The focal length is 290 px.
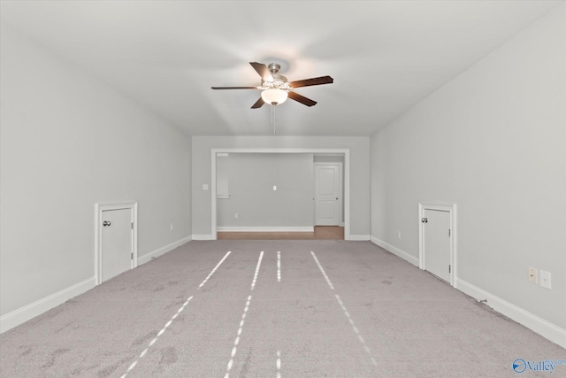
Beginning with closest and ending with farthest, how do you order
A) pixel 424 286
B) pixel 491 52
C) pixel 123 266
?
pixel 491 52 → pixel 424 286 → pixel 123 266

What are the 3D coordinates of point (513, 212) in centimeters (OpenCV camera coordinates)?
(180, 18, 228)

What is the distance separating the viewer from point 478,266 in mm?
2684

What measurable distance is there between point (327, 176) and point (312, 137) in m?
3.34

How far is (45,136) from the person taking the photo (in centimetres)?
246

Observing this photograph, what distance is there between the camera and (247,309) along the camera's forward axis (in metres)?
2.43

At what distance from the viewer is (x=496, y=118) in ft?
8.09

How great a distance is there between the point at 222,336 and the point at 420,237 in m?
2.88

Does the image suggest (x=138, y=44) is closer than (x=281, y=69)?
Yes

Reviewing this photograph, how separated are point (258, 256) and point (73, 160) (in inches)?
109

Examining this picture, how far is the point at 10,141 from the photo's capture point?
2.14m

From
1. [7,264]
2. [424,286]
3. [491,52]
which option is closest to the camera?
[7,264]

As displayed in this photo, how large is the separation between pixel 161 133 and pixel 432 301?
170 inches

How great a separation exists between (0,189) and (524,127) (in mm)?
3821

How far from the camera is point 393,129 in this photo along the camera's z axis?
4.87m

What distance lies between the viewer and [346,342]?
1.88 metres

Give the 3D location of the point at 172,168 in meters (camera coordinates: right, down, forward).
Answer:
(-1.95, -0.36, 5.18)

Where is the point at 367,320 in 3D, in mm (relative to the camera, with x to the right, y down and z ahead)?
(640, 993, 2215)

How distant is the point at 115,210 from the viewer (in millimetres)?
3424

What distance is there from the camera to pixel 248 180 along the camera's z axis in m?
8.06

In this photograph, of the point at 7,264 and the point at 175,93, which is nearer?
the point at 7,264

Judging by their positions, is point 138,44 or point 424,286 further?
point 424,286

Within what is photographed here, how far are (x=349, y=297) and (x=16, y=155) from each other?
2.95m
